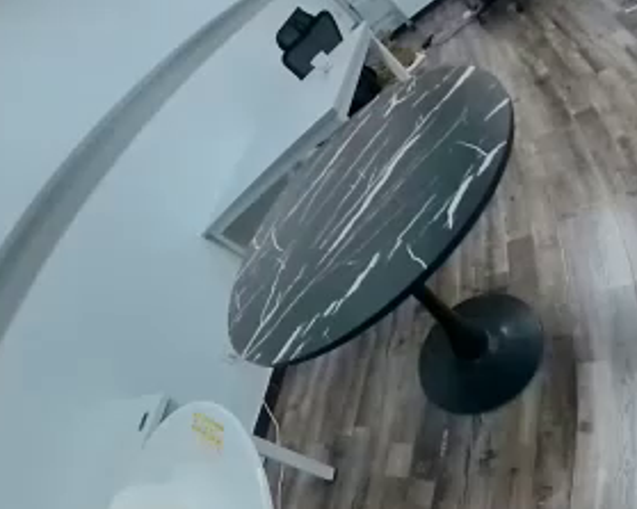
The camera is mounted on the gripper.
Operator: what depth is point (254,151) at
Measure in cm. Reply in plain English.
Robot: Point (254,151) has a depth from the camera of 187.5 centimetres.
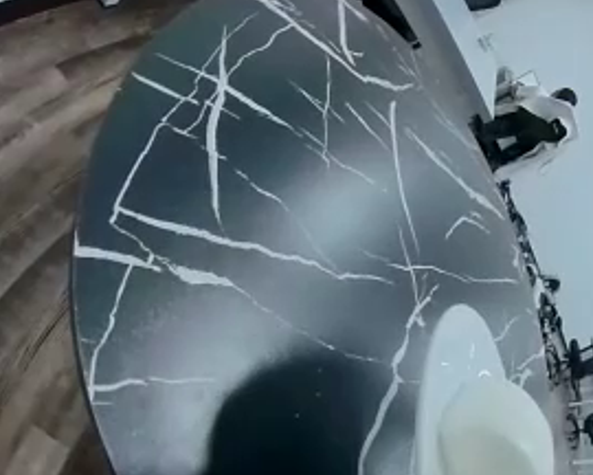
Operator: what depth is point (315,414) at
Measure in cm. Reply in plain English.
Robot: Point (315,414) has a depth from the camera of 14.9 centimetres.
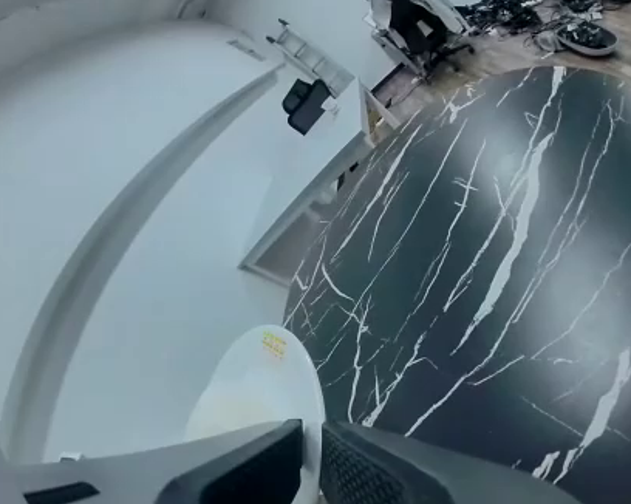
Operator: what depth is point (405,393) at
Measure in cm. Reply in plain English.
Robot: Point (405,393) has a depth from the camera of 22.0 centimetres.
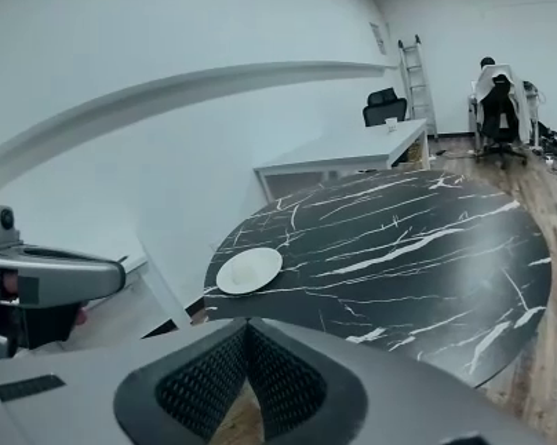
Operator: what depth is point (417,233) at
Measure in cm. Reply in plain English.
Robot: Point (417,233) has a depth from the camera of 39.5 centimetres.
